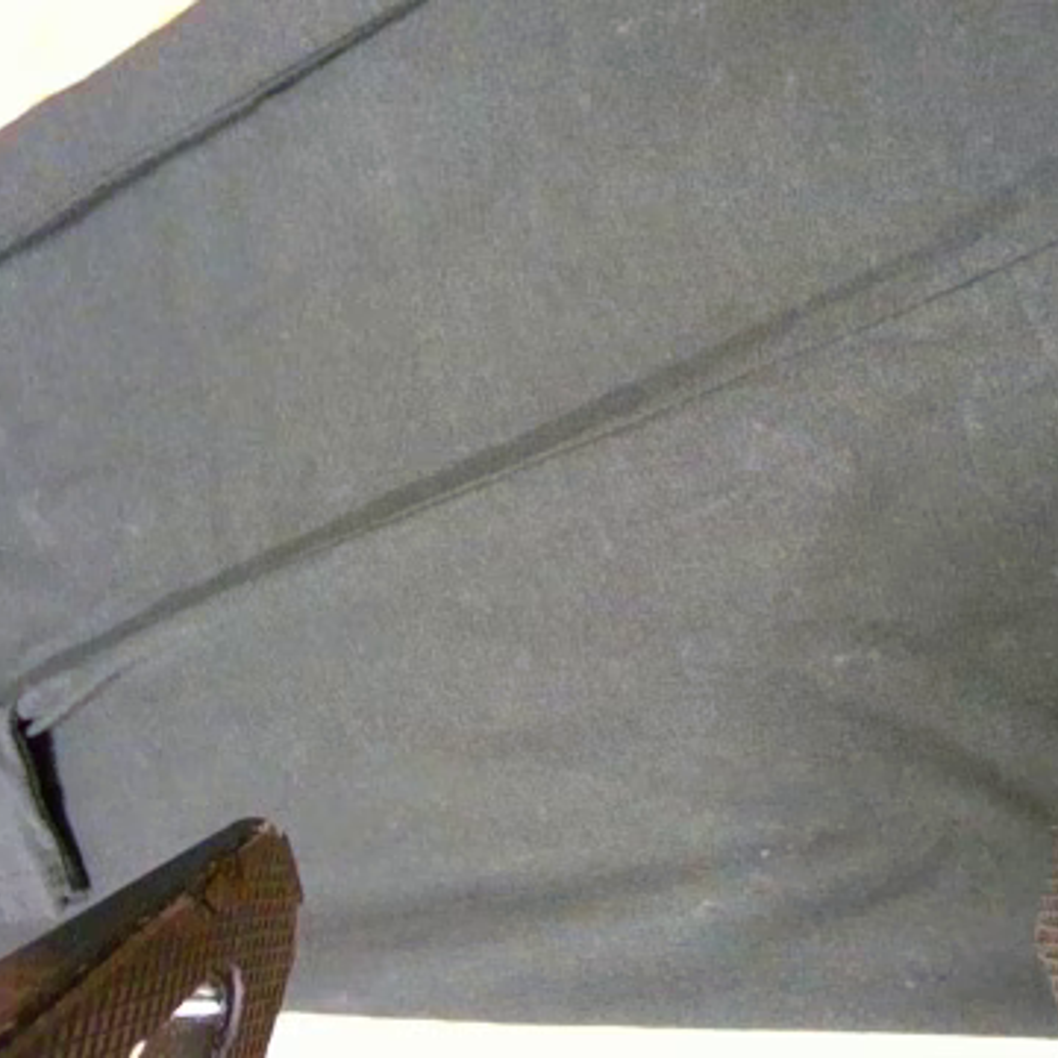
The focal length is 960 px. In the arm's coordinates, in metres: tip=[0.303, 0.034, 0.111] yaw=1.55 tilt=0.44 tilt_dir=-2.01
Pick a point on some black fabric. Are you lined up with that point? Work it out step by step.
Black fabric: at (712, 436)
Spot straight below the gripper: (895, 557)
Gap right in the picture ≈ -0.042 m
Gap up in the picture ≈ 0.023 m
Picture right, in the arm's axes = (cos(yaw), sin(yaw)) = (cos(1.55), sin(1.55)) = (0.021, 1.000)
Picture up, in the arm's axes = (-sin(yaw), cos(yaw)) = (-1.000, 0.021)
Move = gap right × picture right + gap up × picture up = -0.042 × (0.021, 1.000) + 0.023 × (-1.000, 0.021) = (-0.024, -0.042) m
Goal = tip + move = (0.303, 0.034) + (-0.024, -0.042) = (0.279, -0.008) m
Distance to move = √((-0.024)² + (-0.042)²) = 0.048 m
Lined up (within 0.02 m)? 0.048 ≥ 0.02, so no
